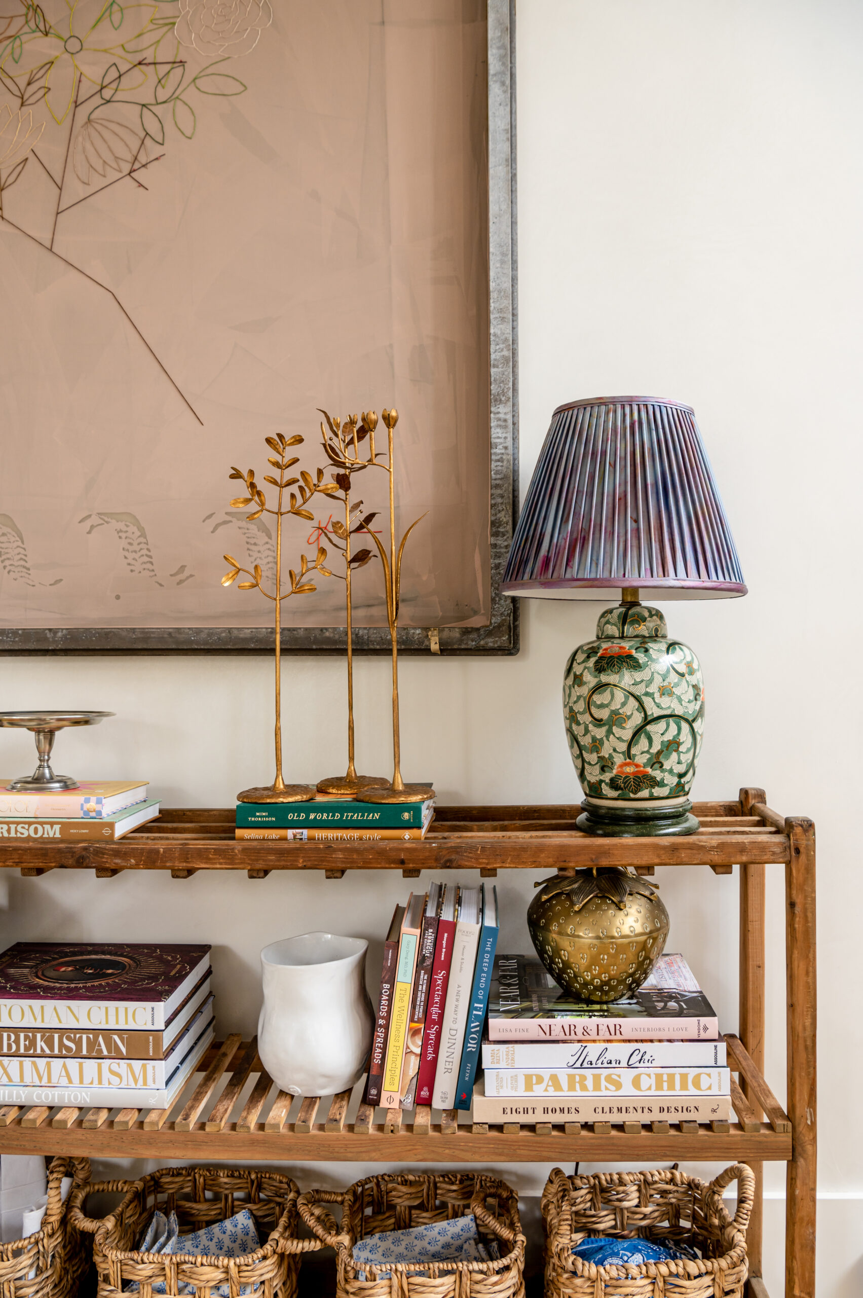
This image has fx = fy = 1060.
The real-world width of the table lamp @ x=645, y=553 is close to 30 centimetres.
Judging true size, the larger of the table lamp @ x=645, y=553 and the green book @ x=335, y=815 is the table lamp.
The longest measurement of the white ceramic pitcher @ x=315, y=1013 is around 21 centimetres.
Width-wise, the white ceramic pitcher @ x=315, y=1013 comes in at 15 centimetres.
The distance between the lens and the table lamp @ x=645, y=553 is 127 centimetres.
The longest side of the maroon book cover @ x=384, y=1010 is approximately 26 centimetres.
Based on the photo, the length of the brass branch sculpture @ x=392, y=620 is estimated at 51 centimetres.
